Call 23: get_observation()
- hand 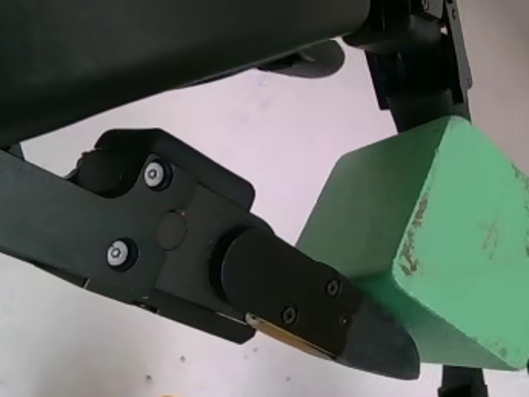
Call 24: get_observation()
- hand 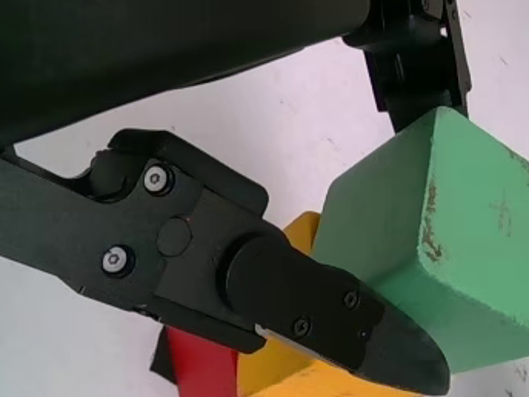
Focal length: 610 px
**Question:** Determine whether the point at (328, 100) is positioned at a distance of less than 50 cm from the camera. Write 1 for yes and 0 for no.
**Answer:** 1

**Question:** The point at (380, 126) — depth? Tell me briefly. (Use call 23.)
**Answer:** 56.4 cm, roughly.

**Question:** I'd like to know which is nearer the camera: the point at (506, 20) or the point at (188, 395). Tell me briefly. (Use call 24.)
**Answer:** The point at (188, 395) is closer.

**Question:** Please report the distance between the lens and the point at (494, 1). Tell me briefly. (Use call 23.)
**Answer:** Estimated at 54.6 cm.

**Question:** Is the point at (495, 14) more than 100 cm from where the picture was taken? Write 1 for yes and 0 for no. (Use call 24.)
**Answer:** 0

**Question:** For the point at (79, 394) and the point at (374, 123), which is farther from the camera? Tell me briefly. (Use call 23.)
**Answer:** Farther: the point at (374, 123)

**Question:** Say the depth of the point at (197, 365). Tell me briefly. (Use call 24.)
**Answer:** I'd estimate 21.7 cm.

